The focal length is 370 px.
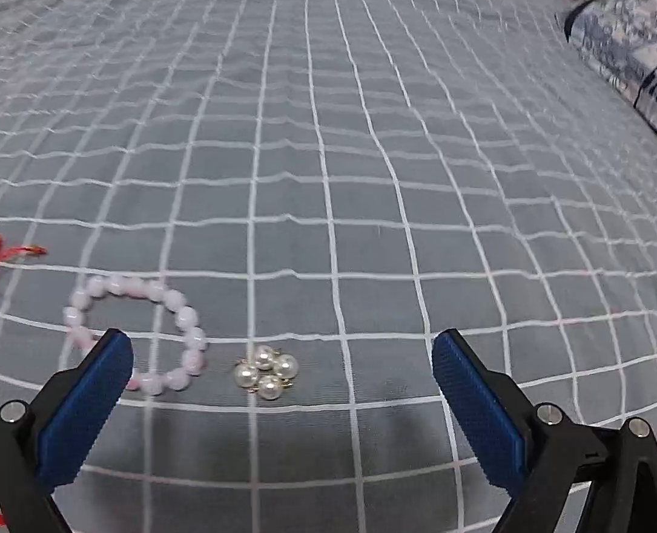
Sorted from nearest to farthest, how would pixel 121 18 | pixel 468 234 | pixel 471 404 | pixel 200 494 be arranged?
1. pixel 471 404
2. pixel 200 494
3. pixel 468 234
4. pixel 121 18

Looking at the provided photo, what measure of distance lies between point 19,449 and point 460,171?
0.305 m

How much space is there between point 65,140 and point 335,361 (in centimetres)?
27.4

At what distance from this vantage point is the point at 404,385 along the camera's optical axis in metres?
0.181

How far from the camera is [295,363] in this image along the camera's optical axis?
0.177 m

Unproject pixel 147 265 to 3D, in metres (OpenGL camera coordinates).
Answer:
(-0.101, -0.001, -0.192)

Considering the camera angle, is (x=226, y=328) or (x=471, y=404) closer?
(x=471, y=404)

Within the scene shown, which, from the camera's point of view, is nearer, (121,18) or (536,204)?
(536,204)

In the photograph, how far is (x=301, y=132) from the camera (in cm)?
27.9

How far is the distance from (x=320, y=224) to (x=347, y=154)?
75 mm

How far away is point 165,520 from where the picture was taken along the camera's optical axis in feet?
0.417

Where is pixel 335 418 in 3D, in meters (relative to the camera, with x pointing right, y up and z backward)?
(0.005, -0.072, -0.167)

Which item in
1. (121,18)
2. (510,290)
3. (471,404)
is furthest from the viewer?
(121,18)

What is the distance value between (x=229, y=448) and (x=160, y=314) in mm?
78

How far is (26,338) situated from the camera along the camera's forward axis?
0.151m

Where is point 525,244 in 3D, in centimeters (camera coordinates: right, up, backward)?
(14.3, 1.3, -24.3)

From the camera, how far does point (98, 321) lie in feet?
0.552

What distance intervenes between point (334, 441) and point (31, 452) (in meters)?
0.133

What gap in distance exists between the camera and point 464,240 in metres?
0.236

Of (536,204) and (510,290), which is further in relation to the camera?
(536,204)

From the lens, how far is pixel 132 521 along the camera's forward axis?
12.3 cm

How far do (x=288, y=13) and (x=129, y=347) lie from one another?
0.526 m

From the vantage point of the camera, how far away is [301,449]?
0.514ft
